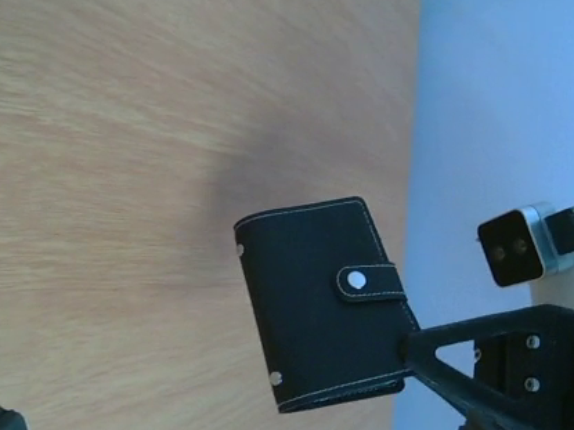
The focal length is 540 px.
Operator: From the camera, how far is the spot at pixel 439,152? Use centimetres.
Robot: about 72.0 centimetres
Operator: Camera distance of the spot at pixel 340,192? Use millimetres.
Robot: about 502 millimetres
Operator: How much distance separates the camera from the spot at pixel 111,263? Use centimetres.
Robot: about 25.3 centimetres
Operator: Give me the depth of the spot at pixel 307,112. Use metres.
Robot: about 0.436 metres
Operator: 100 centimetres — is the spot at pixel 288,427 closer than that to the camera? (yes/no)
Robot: yes
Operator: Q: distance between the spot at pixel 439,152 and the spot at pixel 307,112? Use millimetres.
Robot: about 335 millimetres
